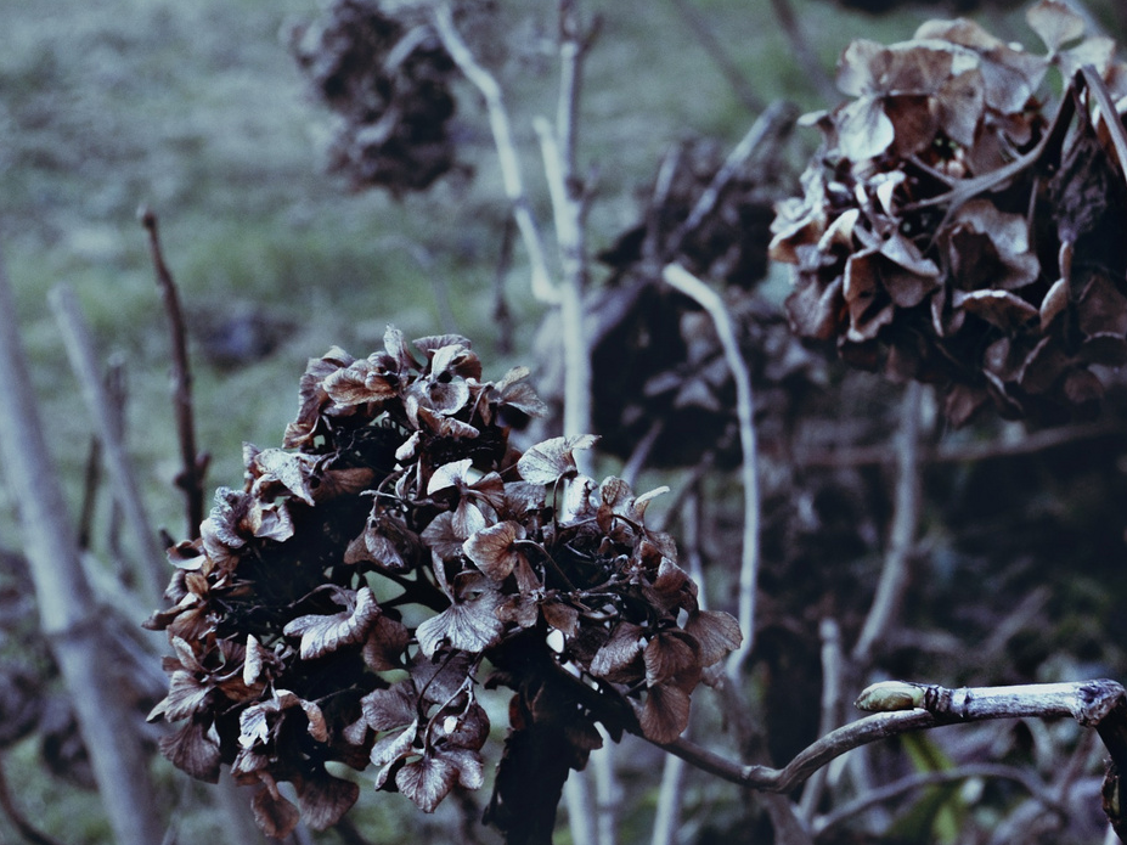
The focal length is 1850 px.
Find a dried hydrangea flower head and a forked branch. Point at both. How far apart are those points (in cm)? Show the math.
Dried hydrangea flower head: at (441, 558), depth ≈ 47.8 cm
Forked branch: at (1019, 705), depth ≈ 43.8 cm
Difference across the image ≈ 14.5 cm
Depth difference = 47.8 - 43.8 = 4.0 cm
Total distance = √(difference across the image² + depth difference²) = √(14.5² + 4.0²) = 15.0 cm
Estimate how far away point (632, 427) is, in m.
0.811
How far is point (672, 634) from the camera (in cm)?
47.6
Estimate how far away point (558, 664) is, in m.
0.478
